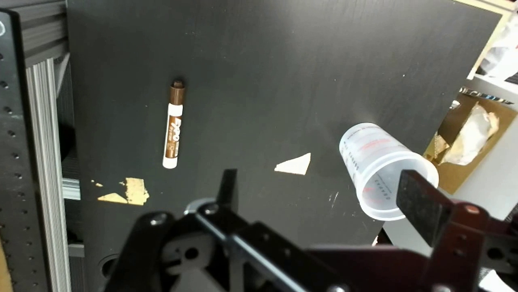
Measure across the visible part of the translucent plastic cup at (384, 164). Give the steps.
Actual span: about 7.9 cm
Edge pixels: (356, 193), (404, 146)
Apparent span = sqrt((404 - 356)^2 + (193 - 146)^2) = 67 px
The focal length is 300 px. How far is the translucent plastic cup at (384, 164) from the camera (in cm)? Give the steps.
Distance from the camera = focal length * actual span / apparent span = 300 * 7.9 / 67 = 35.4 cm
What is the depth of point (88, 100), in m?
0.365
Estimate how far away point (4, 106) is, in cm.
27.6
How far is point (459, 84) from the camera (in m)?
0.405
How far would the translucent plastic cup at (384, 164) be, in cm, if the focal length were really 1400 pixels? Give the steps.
Distance from the camera = focal length * actual span / apparent span = 1400 * 7.9 / 67 = 165.1 cm
